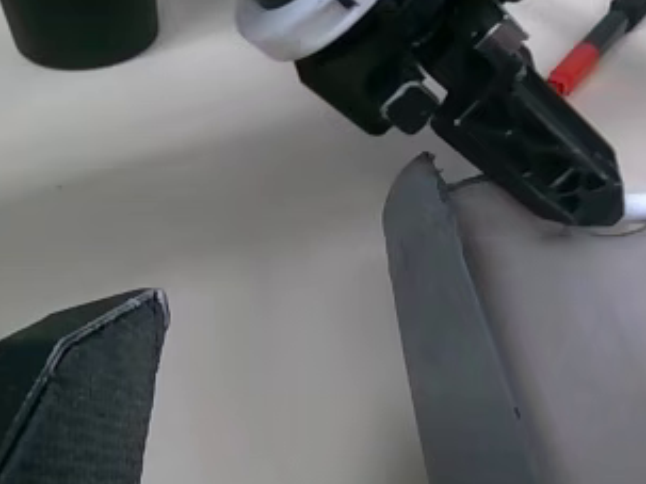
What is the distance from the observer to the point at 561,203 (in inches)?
9.35

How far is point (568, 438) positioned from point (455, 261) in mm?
52

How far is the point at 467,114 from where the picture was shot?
0.213m

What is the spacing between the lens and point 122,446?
8.7 cm

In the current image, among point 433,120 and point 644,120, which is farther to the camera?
point 644,120

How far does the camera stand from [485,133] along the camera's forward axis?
8.57 inches

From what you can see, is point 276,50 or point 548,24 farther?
point 548,24

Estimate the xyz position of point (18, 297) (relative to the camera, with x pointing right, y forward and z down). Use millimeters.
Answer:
(-87, 245, 16)

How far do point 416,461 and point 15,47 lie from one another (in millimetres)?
256

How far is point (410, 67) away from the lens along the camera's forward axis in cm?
21.0

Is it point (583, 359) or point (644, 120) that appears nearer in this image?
point (583, 359)

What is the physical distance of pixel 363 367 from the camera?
22.1 cm

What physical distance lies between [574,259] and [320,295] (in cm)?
7.5

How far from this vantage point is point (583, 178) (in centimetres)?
23.1

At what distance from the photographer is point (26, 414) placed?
68 mm

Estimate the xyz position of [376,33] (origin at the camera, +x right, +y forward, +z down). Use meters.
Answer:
(0.013, 0.202, -0.050)

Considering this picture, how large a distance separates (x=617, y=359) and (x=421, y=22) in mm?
99

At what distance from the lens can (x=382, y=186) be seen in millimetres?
278

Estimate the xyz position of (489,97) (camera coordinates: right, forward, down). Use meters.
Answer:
(0.042, 0.210, -0.036)

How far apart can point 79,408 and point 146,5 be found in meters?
0.300

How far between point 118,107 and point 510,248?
6.36 inches
